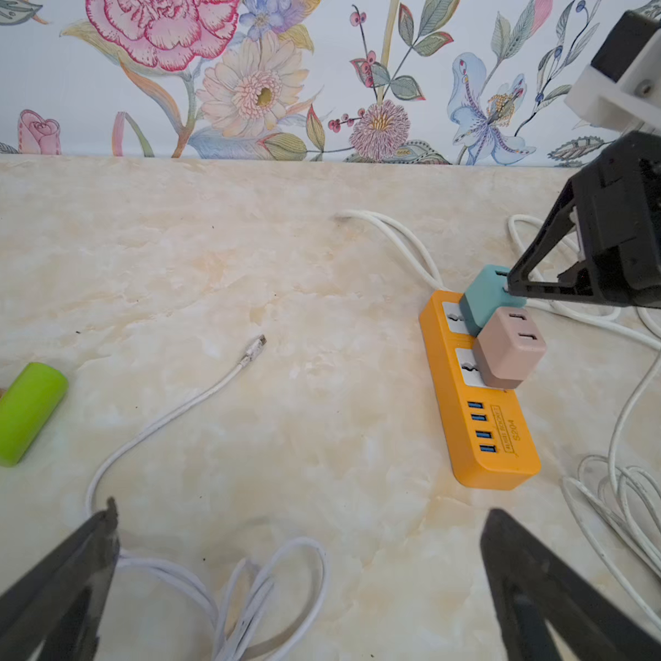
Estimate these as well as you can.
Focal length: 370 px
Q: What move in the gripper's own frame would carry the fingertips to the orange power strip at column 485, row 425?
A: 13.0 cm right, 9.3 cm down and 14.2 cm forward
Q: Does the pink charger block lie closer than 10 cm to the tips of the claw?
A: no
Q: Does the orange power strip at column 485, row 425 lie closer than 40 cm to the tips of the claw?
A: yes
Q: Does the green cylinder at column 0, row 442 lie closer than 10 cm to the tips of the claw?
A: no
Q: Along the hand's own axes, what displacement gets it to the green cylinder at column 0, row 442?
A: 17.7 cm left, 6.9 cm down and 10.2 cm forward
